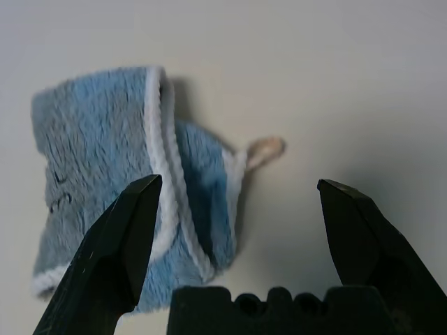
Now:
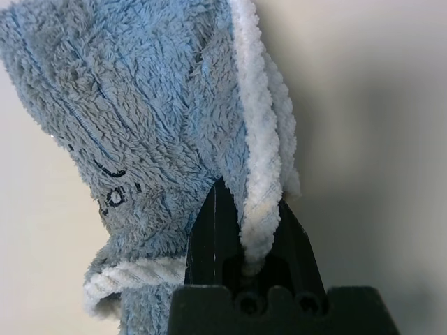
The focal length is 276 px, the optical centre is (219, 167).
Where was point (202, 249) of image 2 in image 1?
on the gripper
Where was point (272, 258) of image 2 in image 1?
on the gripper
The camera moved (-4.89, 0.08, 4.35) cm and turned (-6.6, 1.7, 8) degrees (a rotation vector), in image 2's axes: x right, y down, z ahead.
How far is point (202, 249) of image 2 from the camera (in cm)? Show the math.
Match in image 1: it moves with the camera, so can't triangulate
Estimated depth ≈ 7.9 cm
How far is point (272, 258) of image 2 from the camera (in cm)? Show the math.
Match in image 1: it moves with the camera, so can't triangulate
Estimated depth ≈ 7.9 cm
